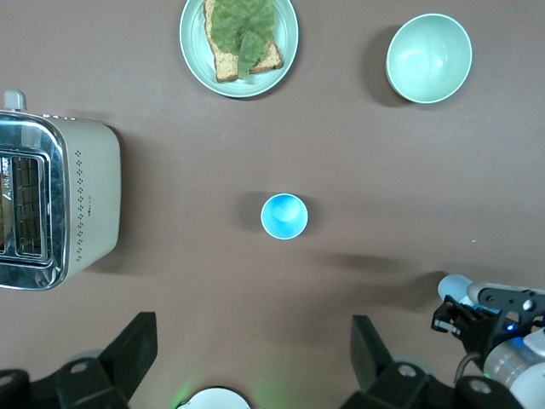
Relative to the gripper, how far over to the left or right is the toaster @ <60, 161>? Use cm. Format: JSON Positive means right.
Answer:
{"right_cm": -28.0}
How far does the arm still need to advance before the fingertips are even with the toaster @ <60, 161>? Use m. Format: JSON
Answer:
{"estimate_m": 0.286}
